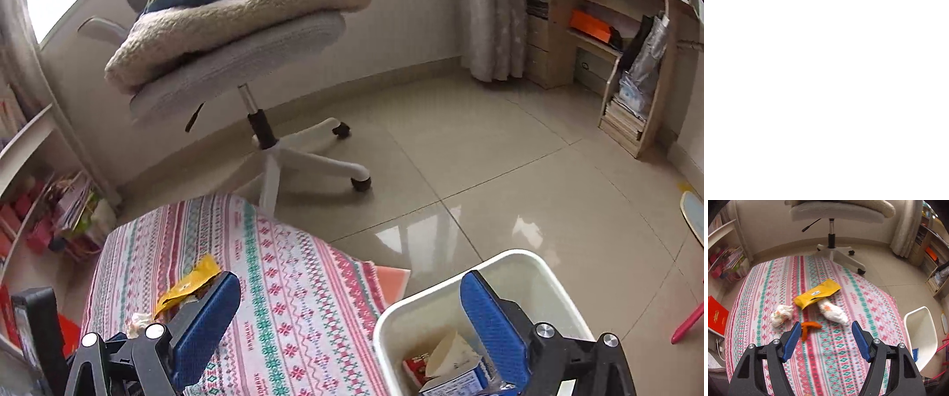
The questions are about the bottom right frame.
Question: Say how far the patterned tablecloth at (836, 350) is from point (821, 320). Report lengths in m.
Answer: 0.083 m

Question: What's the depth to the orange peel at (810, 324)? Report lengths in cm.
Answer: 20.2 cm.

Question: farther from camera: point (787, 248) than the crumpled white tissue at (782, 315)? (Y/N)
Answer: Y

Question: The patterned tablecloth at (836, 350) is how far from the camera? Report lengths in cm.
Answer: Looks like 18.5 cm.

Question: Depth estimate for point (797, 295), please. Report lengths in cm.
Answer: Approximately 26.6 cm.

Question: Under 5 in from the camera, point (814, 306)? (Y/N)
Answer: N

